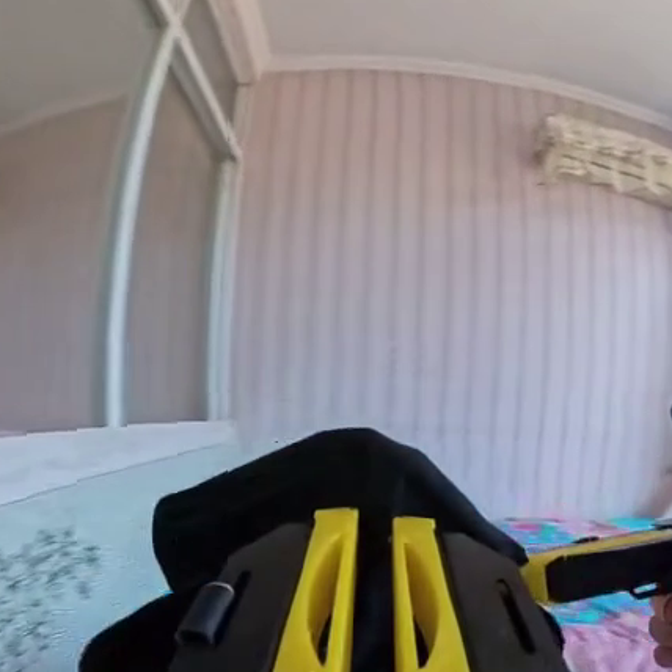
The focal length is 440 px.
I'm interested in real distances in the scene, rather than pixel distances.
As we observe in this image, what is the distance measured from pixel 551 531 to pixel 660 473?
3.157 feet

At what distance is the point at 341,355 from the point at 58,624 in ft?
5.69

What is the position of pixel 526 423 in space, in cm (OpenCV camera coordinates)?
(98.7, 40.6, 214.2)

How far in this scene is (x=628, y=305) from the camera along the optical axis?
2.16m

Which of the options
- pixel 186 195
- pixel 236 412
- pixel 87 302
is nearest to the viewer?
pixel 87 302

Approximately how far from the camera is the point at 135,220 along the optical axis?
138.3 centimetres

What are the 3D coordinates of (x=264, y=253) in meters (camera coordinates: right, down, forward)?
(-0.353, -0.422, 2.277)

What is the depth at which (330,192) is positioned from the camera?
229.0 centimetres

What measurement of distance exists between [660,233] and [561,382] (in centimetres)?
111.0

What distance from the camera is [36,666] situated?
523mm

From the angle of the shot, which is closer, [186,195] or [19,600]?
[19,600]

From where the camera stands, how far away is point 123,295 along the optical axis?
1296mm

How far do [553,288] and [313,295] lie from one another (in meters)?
1.22

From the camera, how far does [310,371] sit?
2.21m

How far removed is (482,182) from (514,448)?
139.7 cm

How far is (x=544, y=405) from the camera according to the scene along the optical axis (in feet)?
7.03

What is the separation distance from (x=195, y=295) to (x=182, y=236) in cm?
28.7

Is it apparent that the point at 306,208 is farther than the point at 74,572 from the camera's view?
Yes

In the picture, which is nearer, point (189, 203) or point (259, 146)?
point (189, 203)

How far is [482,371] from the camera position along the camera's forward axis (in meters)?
2.17

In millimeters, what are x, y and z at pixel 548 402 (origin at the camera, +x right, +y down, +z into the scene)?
(1103, 292, 2143)

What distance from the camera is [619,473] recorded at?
2.09m

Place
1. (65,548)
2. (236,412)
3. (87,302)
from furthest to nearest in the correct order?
(236,412)
(87,302)
(65,548)
